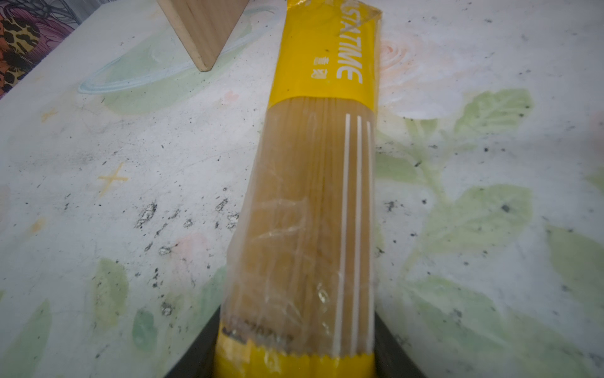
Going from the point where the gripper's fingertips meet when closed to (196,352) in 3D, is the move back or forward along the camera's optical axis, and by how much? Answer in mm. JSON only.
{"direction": "back", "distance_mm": 28}

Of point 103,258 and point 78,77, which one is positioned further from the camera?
point 78,77

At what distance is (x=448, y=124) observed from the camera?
0.133m

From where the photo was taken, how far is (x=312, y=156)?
92mm

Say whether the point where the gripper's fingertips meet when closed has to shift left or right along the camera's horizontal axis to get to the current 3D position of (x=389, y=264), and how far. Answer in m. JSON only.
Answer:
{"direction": "right", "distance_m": 0.047}

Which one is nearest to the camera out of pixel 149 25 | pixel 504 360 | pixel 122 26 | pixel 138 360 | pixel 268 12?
pixel 504 360

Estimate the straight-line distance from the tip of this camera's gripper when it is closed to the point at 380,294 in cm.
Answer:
4.1

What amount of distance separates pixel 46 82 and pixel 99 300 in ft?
1.221

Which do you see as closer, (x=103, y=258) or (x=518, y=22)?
(x=103, y=258)

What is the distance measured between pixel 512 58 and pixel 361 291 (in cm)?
19.0

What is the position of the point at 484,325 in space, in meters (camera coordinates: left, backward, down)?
(-0.077, -0.085, 0.054)

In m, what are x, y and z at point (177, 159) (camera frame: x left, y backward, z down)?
(0.094, -0.171, -0.017)

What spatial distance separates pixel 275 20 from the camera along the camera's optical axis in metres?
0.250

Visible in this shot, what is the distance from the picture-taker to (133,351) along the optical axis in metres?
0.109

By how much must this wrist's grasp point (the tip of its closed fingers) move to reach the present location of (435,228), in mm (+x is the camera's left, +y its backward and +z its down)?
(-72, -12, -29)

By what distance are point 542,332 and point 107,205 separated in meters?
0.255

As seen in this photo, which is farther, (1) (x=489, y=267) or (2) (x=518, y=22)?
(2) (x=518, y=22)

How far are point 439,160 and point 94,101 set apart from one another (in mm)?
353

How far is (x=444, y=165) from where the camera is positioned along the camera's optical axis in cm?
12.1

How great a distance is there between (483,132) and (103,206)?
26.7 centimetres

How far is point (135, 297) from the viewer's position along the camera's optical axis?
12.3cm

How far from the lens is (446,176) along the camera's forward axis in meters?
0.117

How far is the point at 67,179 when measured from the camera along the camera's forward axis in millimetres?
190

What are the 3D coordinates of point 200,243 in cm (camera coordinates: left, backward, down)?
(5.8, -13.1, 3.5)

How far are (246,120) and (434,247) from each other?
5.99 inches

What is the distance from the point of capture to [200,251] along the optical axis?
0.420 feet

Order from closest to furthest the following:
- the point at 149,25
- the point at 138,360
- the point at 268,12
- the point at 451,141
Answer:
the point at 138,360 → the point at 451,141 → the point at 268,12 → the point at 149,25
